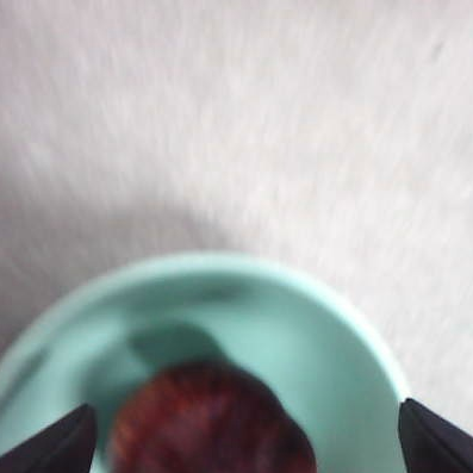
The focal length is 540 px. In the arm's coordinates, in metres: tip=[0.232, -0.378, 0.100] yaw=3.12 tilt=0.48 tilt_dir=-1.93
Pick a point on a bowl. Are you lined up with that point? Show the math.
Bowl: pixel (154, 315)
Where the gripper would land: (234, 400)
Offset right in the image ~ -0.024 m
Offset up in the image ~ 0.025 m
Image right, in the arm's axes = (cos(yaw), sin(yaw)) = (cos(3.12), sin(3.12)) = (-1.000, 0.022)
Image up, in the arm's axes = (-sin(yaw), cos(yaw)) = (-0.022, -1.000)
Move = offset right * image right + offset up * image up = -0.024 * (-1.000, 0.022) + 0.025 * (-0.022, -1.000) = (0.023, -0.026) m
Goal = tip + move = (0.232, -0.378) + (0.023, -0.026) = (0.255, -0.404) m
Distance to move = sqrt(0.023**2 + (-0.026)**2) = 0.035 m
Lined up (within 0.02 m)? 0.035 >= 0.02, so no
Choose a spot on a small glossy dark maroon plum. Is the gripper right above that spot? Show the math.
Small glossy dark maroon plum: pixel (215, 471)
Where the gripper would land: (234, 400)
Offset right in the image ~ -0.007 m
Offset up in the image ~ -0.018 m
Image right, in the arm's axes = (cos(yaw), sin(yaw)) = (cos(3.12), sin(3.12)) = (-1.000, 0.022)
Image up, in the arm's axes = (-sin(yaw), cos(yaw)) = (-0.022, -1.000)
Move = offset right * image right + offset up * image up = -0.007 * (-1.000, 0.022) + (-0.018) * (-0.022, -1.000) = (0.007, 0.018) m
Goal = tip + move = (0.232, -0.378) + (0.007, 0.018) = (0.239, -0.360) m
Distance to move = sqrt(0.007**2 + 0.018**2) = 0.019 m
Lined up (within 0.02 m)? 0.019 < 0.02, so yes
